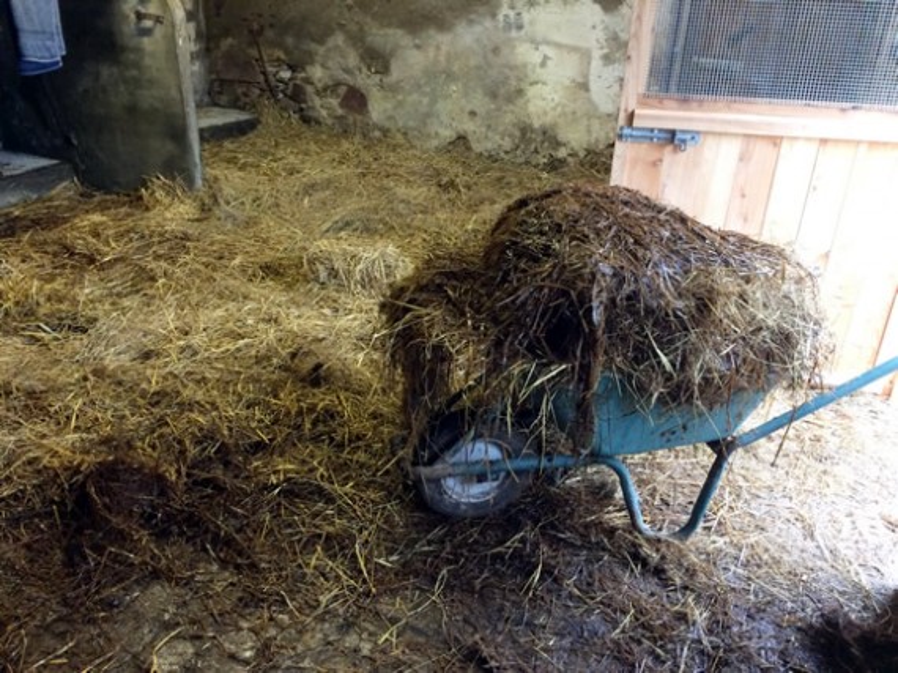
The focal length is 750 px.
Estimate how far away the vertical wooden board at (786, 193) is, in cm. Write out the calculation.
Endpoints: (802, 139), (778, 244)
Actual size ≈ 37.4 cm
Apparent size = √((802 - 778)² + (244 - 139)²) = 108 px
Depth = focal length × actual size / apparent size = 750 × 37.4 / 108 = 259.7 cm
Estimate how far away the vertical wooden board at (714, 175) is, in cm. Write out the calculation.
Endpoints: (722, 135), (704, 223)
Actual size ≈ 31.1 cm
Apparent size = √((722 - 704)² + (223 - 135)²) = 90 px
Depth = focal length × actual size / apparent size = 750 × 31.1 / 90 = 259.2 cm
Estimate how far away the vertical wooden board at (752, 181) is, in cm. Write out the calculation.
Endpoints: (762, 137), (741, 232)
Actual size ≈ 33.9 cm
Apparent size = √((762 - 741)² + (232 - 137)²) = 97 px
Depth = focal length × actual size / apparent size = 750 × 33.9 / 97 = 262.1 cm
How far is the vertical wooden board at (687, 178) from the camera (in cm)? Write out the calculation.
Endpoints: (703, 135), (690, 215)
Actual size ≈ 28.2 cm
Apparent size = √((703 - 690)² + (215 - 135)²) = 81 px
Depth = focal length × actual size / apparent size = 750 × 28.2 / 81 = 261.1 cm
